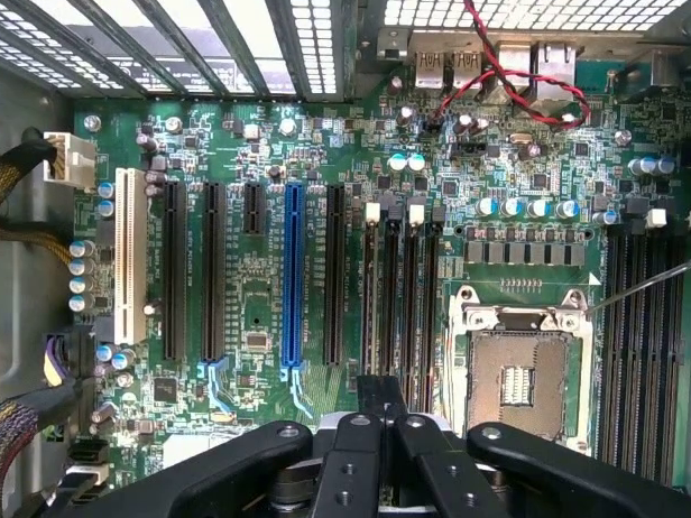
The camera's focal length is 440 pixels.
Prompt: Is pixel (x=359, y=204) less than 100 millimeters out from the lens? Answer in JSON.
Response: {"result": false}

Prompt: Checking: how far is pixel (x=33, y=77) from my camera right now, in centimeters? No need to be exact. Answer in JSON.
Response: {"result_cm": 20}

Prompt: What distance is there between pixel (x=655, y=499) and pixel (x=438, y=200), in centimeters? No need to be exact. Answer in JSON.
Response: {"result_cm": 17}

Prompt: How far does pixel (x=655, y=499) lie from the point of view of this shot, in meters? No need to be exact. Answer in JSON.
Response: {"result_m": 0.08}

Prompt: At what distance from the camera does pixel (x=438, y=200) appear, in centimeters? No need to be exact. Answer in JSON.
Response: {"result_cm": 23}

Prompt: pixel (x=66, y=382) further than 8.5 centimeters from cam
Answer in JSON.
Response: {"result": true}

